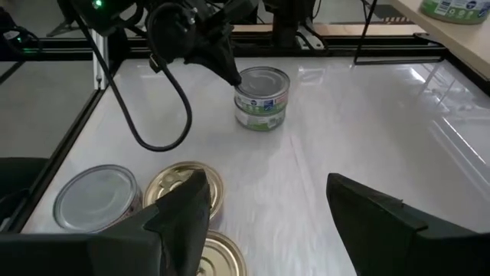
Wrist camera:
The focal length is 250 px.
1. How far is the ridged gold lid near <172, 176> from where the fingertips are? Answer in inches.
Around 7.9 inches to the ridged gold lid near <172, 176>.
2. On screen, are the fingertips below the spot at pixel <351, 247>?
No.
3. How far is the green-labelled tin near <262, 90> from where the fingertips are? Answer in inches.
Around 11.3 inches to the green-labelled tin near <262, 90>.
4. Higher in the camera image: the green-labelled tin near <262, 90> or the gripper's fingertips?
The green-labelled tin near <262, 90> is higher in the camera image.
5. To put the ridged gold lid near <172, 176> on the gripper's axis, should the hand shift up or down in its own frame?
To aim directly at the ridged gold lid near <172, 176>, the end effector must shift, in its own frame, down.
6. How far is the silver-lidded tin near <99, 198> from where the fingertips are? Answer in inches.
Around 9.6 inches to the silver-lidded tin near <99, 198>.
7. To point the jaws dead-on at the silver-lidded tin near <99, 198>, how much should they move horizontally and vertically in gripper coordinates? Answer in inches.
To center the silver-lidded tin near <99, 198> on the tool axis, the gripper moves 6.9 inches left and 4.0 inches down.
